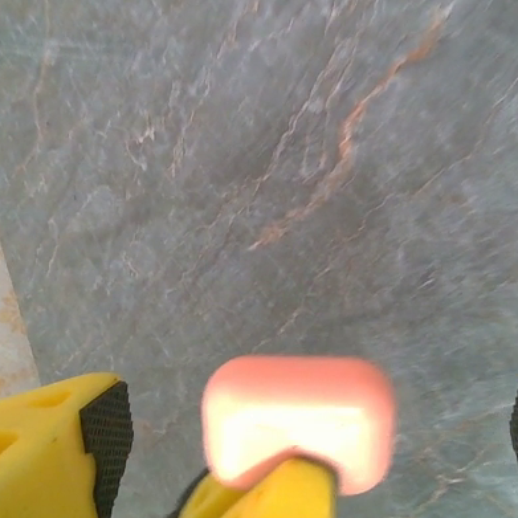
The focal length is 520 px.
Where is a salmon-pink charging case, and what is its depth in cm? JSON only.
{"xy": [274, 411], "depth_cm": 15.4}
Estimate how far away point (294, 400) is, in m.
0.154
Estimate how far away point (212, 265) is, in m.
0.347
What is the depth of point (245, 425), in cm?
15.5
